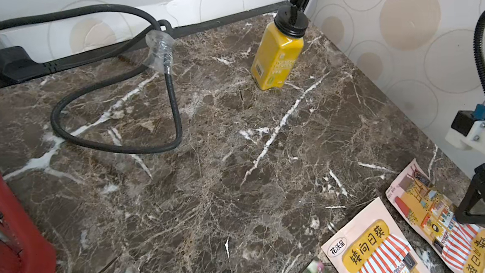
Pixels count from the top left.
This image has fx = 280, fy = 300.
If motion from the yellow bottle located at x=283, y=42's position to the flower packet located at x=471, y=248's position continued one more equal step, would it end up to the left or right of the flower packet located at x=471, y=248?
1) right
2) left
1
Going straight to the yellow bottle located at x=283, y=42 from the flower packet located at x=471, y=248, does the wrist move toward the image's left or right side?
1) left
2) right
1
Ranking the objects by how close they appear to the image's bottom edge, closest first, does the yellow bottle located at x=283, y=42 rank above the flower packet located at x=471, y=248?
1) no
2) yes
1
